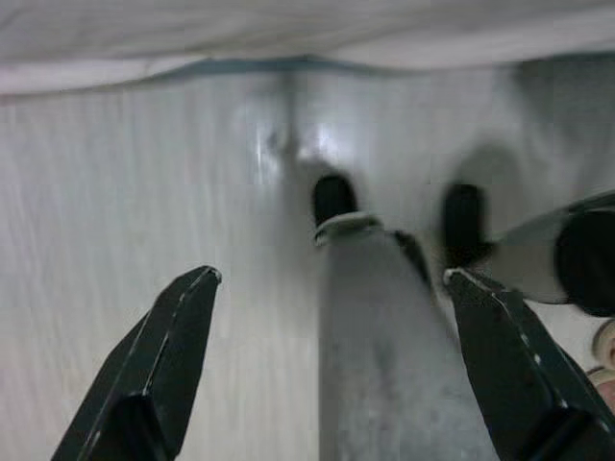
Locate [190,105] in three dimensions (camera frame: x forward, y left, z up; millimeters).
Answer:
(561, 173, 178)

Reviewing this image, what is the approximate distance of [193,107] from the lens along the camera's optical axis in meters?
0.562

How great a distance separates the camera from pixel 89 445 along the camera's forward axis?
60 millimetres

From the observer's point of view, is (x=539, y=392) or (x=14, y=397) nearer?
(x=539, y=392)

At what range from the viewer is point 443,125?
578 mm

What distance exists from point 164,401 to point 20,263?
67.5 centimetres

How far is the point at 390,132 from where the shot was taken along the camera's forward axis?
578 mm

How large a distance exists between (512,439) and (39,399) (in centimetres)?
78.1

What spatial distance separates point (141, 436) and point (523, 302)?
0.081 m

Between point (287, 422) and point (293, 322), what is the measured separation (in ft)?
0.605

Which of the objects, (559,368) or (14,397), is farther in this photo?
(14,397)

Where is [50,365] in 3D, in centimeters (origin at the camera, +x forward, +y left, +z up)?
(63.0, 42.2, -22.0)

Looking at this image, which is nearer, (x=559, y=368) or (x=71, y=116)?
(x=559, y=368)

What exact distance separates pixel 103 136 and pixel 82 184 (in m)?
0.079

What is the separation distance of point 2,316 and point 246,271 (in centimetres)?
39.2

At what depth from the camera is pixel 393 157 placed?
58.7cm

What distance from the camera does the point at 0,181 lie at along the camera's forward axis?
1.889 ft

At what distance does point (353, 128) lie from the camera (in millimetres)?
575

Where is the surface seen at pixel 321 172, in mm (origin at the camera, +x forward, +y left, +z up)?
(588, -15, 85)

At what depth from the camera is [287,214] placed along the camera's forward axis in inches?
23.52

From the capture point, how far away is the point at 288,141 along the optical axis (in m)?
0.576
